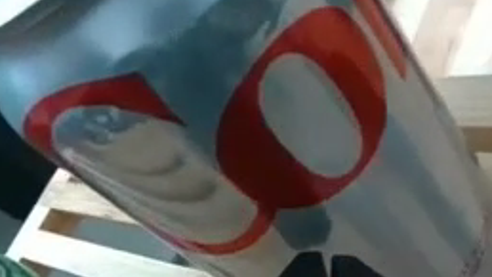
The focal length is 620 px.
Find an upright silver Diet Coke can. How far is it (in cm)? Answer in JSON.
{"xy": [229, 109], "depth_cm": 9.0}
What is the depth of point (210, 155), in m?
0.094
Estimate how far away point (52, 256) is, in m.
0.280
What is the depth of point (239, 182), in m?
0.098
